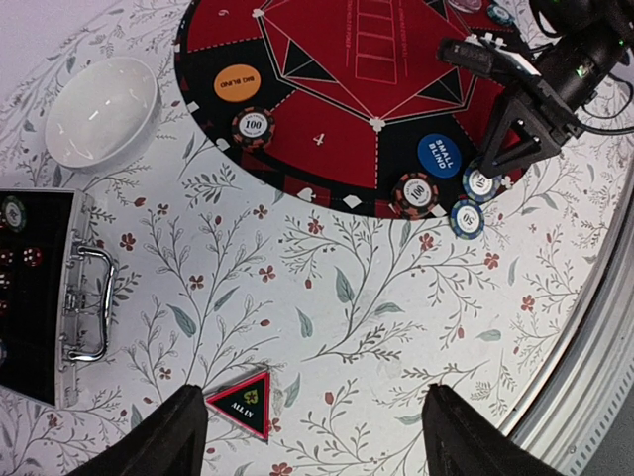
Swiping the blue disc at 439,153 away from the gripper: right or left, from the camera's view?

right

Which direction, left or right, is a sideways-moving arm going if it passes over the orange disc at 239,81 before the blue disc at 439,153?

right

